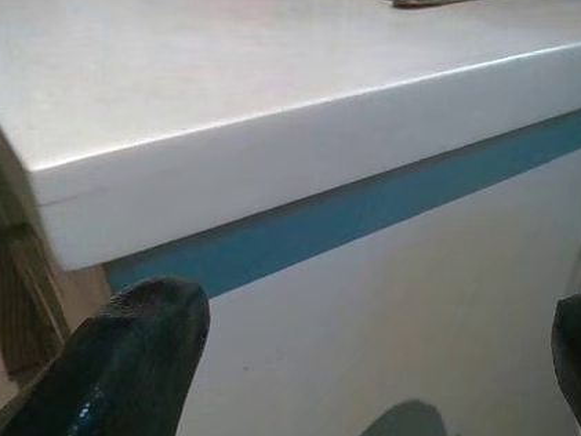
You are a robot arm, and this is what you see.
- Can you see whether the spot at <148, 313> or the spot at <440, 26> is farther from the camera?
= spot at <440, 26>
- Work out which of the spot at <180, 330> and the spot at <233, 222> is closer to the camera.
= spot at <180, 330>
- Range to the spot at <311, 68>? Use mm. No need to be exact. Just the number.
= 229
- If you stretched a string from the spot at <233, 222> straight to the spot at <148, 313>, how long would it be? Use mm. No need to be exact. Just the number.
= 138
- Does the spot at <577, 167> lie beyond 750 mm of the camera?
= nope
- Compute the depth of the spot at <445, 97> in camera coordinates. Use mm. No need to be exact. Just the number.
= 229
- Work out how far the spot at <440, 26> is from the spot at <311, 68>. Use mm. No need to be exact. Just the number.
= 106
